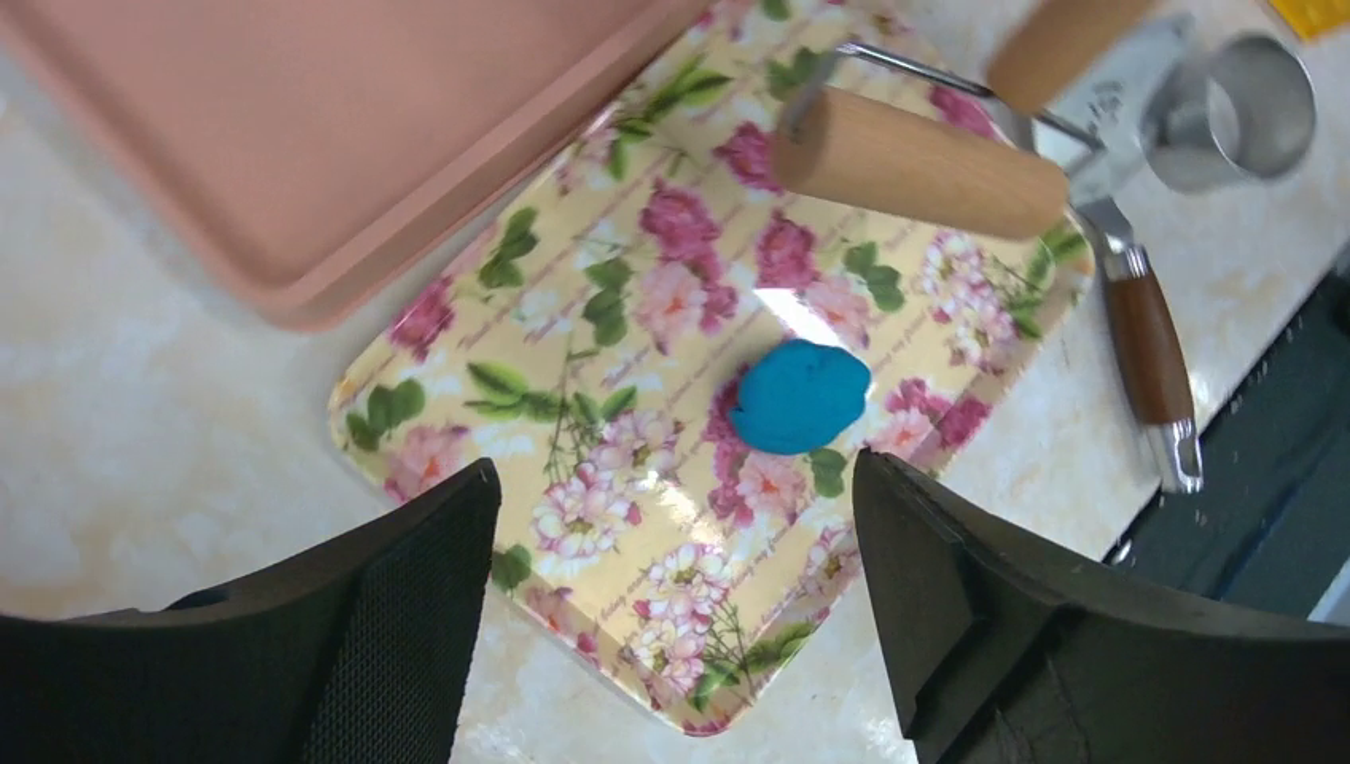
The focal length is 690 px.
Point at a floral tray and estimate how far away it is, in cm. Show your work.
Location: (559, 362)
Endpoints: (544, 173), (864, 446)
Apparent size = sqrt((864 - 544)^2 + (446 - 173)^2) = 421 px
Actual size: about 18.3 cm
Distance from the camera = focal length * actual size / apparent size = 690 * 18.3 / 421 = 30.0 cm
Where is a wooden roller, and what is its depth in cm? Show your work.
Location: (874, 158)
Endpoints: (908, 217), (932, 121)
Apparent size = sqrt((932 - 908)^2 + (217 - 121)^2) = 99 px
Actual size: about 2.8 cm
Distance from the camera = focal length * actual size / apparent size = 690 * 2.8 / 99 = 19.5 cm
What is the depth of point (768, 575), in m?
0.308
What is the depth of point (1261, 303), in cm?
37.5
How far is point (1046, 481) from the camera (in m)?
0.344
